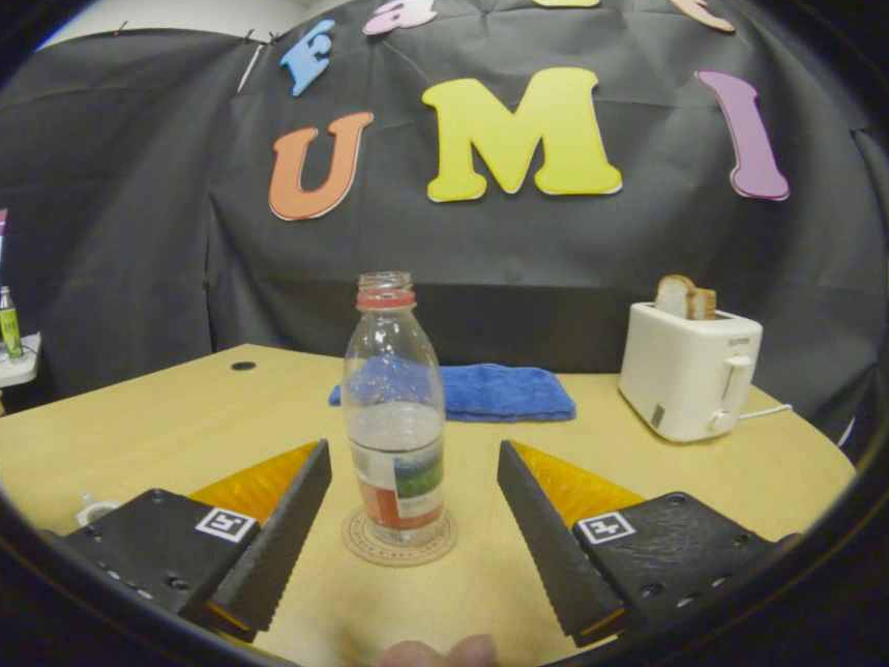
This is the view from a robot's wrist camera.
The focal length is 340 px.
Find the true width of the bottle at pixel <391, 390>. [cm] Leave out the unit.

5.4

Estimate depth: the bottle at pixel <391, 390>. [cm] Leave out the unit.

16.6

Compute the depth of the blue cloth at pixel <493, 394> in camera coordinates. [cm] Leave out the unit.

43.7

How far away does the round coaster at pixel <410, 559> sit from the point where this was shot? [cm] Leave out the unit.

18.3

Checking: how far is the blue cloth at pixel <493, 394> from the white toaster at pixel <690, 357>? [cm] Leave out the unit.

25.9

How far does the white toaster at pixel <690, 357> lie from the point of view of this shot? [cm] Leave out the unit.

28.0

